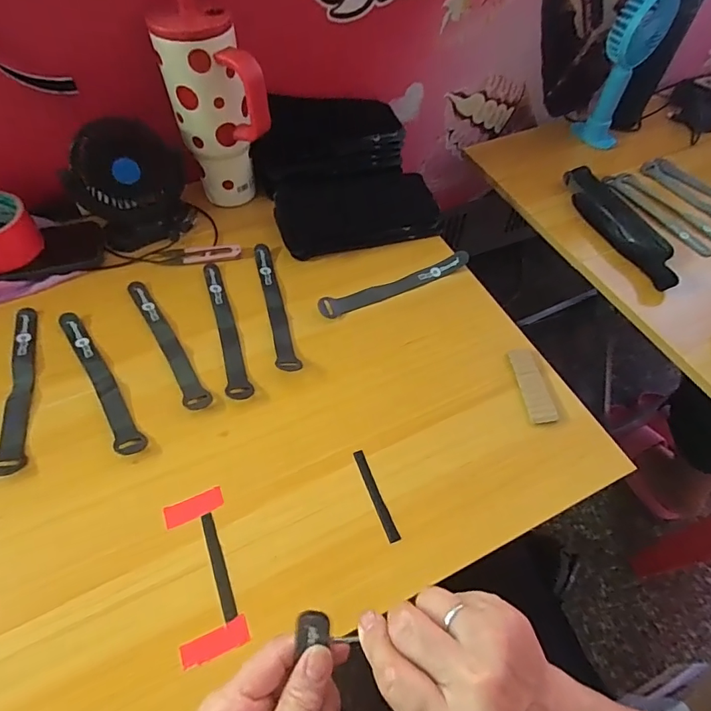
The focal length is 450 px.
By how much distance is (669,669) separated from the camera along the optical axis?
0.805m

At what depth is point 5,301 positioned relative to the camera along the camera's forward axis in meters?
0.520

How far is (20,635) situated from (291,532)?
0.666 ft

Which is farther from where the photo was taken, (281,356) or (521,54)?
(521,54)

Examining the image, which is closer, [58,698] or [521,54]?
[58,698]

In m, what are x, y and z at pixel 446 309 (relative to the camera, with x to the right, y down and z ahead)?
(0.103, -0.053, 0.513)

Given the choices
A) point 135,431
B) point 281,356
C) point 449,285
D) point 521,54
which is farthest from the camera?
point 521,54

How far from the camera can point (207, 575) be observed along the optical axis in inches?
14.54

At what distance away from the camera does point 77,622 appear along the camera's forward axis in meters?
0.349

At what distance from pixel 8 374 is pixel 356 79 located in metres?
0.565

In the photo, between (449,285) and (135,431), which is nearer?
(135,431)

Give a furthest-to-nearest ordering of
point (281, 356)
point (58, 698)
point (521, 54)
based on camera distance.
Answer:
point (521, 54) > point (281, 356) > point (58, 698)

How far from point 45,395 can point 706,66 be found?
122.8cm

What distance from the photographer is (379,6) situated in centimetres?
57.3

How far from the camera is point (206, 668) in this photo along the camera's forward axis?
33.4 centimetres

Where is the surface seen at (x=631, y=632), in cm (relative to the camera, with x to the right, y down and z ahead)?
(51.1, 51.2, 84.2)

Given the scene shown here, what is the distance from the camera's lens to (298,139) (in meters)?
0.597

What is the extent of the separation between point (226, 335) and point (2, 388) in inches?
8.62

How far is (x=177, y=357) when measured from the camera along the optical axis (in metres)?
0.482

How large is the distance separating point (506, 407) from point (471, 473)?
0.081m

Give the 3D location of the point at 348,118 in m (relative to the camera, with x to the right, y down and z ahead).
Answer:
(-0.009, -0.321, 0.607)

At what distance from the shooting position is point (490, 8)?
0.622 meters

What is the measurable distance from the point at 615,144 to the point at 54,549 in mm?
920
